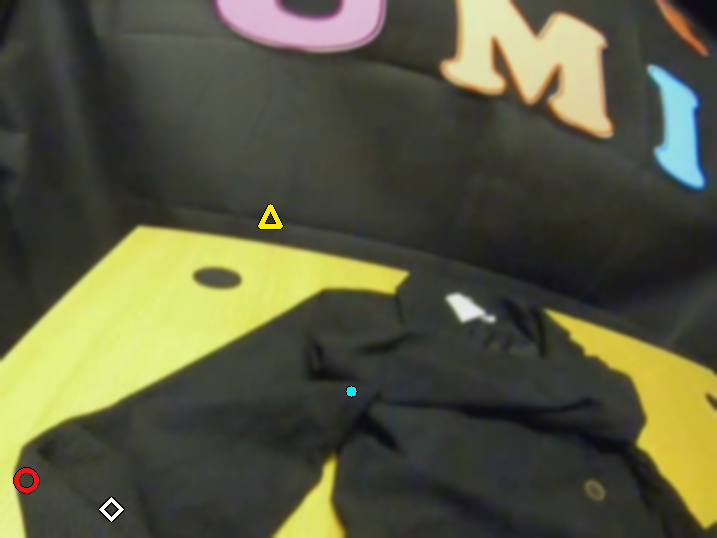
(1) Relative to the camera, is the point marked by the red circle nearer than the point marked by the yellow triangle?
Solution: Yep
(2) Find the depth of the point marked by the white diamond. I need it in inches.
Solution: 6.5 in
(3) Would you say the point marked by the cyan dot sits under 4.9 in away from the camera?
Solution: Nope
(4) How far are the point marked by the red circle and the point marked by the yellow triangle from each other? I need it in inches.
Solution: 25.1 in
